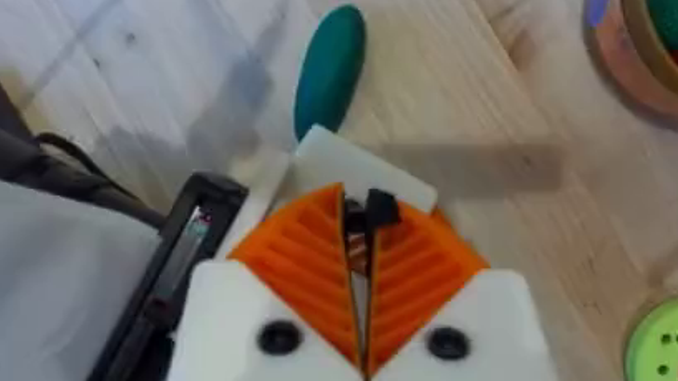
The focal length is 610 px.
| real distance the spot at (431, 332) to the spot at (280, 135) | 0.263 m |
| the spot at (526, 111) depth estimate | 0.381 m |
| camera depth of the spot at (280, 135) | 0.390 m |
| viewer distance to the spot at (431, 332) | 0.143 m |
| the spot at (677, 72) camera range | 0.279 m |
